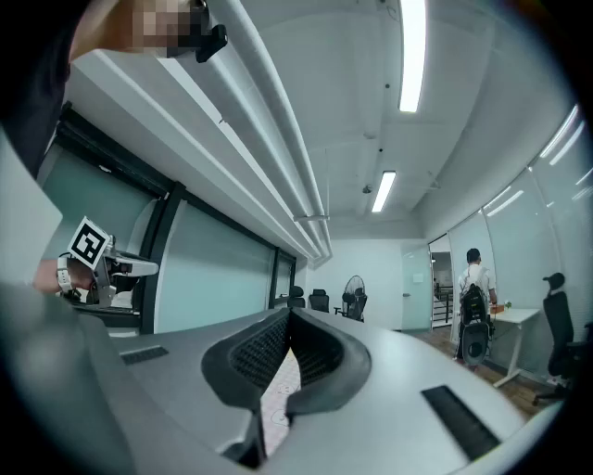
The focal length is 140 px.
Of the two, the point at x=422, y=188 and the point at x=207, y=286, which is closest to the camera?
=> The point at x=207, y=286.
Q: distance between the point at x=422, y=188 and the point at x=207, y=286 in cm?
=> 417 centimeters.
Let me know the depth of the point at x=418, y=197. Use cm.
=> 274 centimeters.
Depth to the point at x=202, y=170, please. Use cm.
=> 68 centimeters.
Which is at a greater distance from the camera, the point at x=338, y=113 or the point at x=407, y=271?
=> The point at x=407, y=271.
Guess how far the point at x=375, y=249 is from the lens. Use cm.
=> 336 centimeters.
